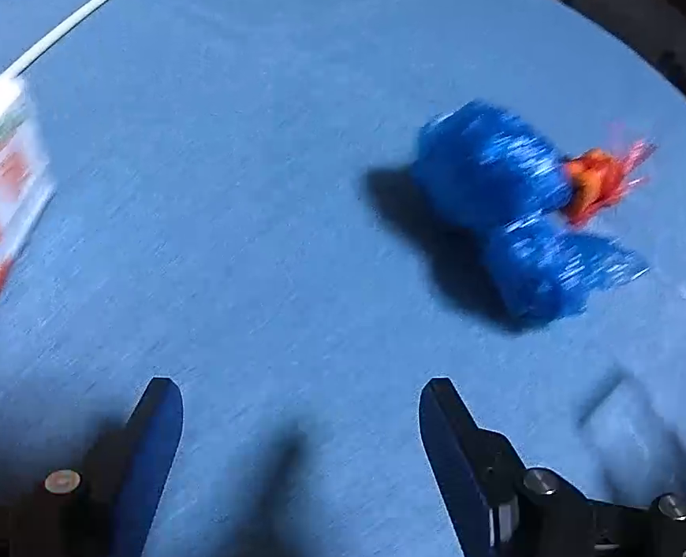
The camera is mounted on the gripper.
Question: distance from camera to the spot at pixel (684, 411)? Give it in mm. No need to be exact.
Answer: around 213 mm

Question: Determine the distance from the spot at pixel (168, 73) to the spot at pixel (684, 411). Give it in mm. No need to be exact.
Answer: around 353 mm

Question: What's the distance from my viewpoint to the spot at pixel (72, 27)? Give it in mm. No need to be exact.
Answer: around 261 mm

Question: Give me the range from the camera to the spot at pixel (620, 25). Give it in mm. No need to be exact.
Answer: around 2064 mm

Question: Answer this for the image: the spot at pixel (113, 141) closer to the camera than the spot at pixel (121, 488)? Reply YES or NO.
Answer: NO

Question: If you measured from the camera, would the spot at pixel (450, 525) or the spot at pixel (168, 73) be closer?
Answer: the spot at pixel (450, 525)

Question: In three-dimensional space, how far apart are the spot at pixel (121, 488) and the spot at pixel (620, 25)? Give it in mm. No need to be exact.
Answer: around 2899 mm

